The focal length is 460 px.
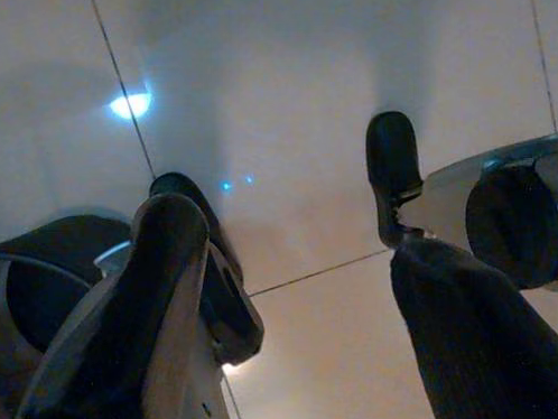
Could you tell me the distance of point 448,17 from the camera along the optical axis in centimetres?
58.7

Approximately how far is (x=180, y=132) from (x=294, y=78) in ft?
0.519

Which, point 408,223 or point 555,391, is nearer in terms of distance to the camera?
point 555,391

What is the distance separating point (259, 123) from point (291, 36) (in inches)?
4.50

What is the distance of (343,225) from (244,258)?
5.58 inches

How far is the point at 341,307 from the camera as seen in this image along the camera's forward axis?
2.147ft

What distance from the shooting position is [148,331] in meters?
0.065

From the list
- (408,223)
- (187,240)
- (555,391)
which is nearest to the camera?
(555,391)

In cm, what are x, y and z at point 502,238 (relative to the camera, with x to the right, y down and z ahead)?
(14.3, 1.8, 29.5)

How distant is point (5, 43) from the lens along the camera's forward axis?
528mm

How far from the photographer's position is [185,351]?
3.32 inches

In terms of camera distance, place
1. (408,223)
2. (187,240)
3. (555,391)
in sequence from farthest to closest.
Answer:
(408,223), (187,240), (555,391)

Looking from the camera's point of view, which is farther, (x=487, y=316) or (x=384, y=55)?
(x=384, y=55)

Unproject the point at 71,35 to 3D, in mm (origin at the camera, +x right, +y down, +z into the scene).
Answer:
(-248, -208, 534)

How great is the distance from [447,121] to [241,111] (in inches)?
10.90

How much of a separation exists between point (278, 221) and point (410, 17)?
0.311 m

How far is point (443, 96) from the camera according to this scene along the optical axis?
608 millimetres

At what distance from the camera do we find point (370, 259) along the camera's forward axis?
0.644m

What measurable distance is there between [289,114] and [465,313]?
0.530 metres

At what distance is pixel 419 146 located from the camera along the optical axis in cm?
62.0

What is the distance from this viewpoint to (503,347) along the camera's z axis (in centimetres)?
6.8

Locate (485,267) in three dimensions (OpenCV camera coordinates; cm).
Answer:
(3.7, 1.0, 8.2)

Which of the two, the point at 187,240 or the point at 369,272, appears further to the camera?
the point at 369,272
